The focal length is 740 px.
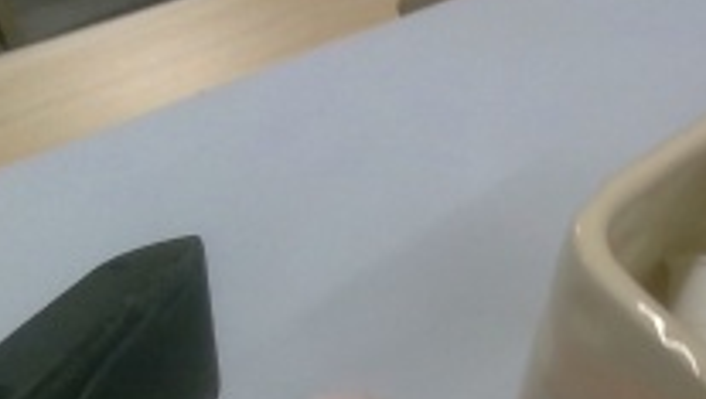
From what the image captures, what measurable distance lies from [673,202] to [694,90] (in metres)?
0.20

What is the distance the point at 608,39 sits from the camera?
36.3 cm

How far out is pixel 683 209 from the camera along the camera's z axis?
16.7 centimetres

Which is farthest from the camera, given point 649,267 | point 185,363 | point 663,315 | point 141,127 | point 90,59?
point 90,59

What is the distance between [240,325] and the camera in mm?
251

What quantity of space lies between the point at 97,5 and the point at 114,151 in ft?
4.49

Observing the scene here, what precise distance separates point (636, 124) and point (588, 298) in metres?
0.21

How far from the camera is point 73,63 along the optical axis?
0.38 metres

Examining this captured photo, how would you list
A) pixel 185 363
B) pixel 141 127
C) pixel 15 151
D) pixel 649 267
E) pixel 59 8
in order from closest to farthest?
pixel 185 363, pixel 649 267, pixel 141 127, pixel 15 151, pixel 59 8

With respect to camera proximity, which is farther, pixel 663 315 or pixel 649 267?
pixel 649 267

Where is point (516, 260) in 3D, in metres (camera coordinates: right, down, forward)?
(0.061, 0.023, 0.267)

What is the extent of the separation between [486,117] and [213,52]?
0.488 ft

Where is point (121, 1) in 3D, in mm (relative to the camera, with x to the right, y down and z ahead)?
(-452, -393, 1572)

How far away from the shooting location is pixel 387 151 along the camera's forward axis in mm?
307

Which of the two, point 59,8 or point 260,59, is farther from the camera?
point 59,8

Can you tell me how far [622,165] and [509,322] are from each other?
98 millimetres

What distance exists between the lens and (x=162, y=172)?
30.0 centimetres

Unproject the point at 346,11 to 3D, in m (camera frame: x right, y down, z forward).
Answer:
(-0.002, -0.103, 0.417)

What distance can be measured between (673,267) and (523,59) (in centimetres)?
19.1

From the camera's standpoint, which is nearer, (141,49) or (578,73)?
(578,73)

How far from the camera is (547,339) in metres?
0.15

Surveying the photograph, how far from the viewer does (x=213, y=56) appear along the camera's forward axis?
388 mm

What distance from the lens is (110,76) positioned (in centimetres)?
37.6
